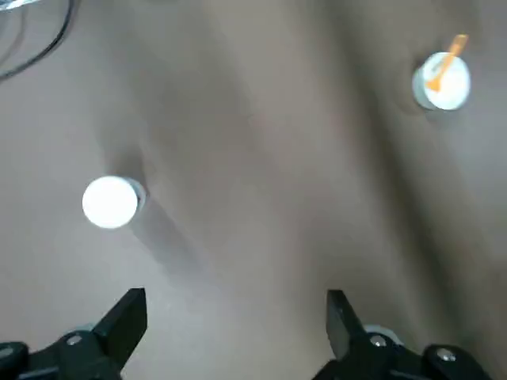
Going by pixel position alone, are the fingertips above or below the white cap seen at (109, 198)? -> Below
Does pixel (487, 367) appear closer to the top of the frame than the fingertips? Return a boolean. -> False
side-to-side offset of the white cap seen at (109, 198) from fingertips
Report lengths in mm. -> 161mm left
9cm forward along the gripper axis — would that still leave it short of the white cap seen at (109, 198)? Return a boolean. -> True
